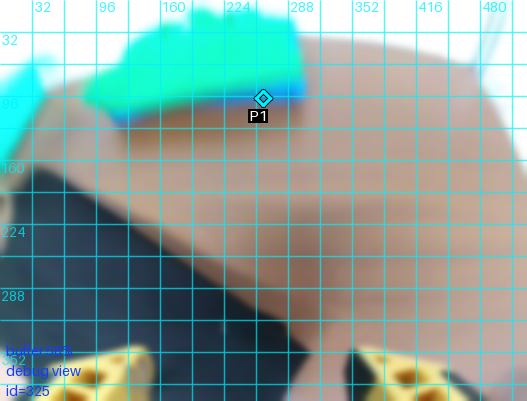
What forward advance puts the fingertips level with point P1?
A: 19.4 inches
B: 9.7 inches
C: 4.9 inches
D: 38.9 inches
B
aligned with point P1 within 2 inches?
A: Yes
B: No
B
